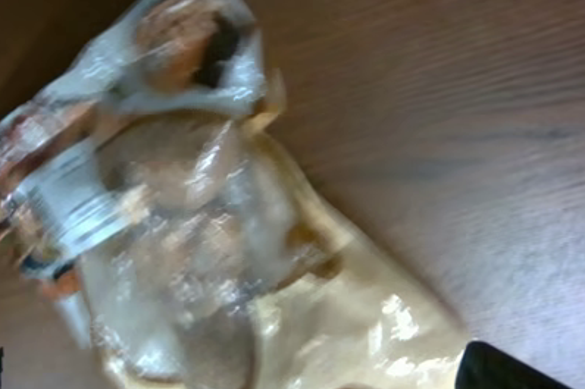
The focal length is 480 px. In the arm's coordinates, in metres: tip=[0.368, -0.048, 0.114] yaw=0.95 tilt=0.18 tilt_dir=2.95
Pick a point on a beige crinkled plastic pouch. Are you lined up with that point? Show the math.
Beige crinkled plastic pouch: at (262, 329)
Spot straight below the gripper: (246, 219)
Error right in the image ≈ 0.008 m
Error up in the image ≈ -0.045 m
Image right, in the arm's axes = (cos(yaw), sin(yaw)) = (cos(0.95), sin(0.95)) = (0.582, 0.813)
Image up, in the arm's axes = (-sin(yaw), cos(yaw)) = (-0.813, 0.582)
Move = error right × image right + error up × image up = 0.008 × (0.582, 0.813) + (-0.045) × (-0.813, 0.582) = (0.041, -0.020) m
Target = tip + move = (0.368, -0.048) + (0.041, -0.020) = (0.409, -0.068) m
Length of the move = √(0.041² + (-0.020)²) = 0.046 m
Lined up (within 0.02 m)? 0.046 ≥ 0.02, so no
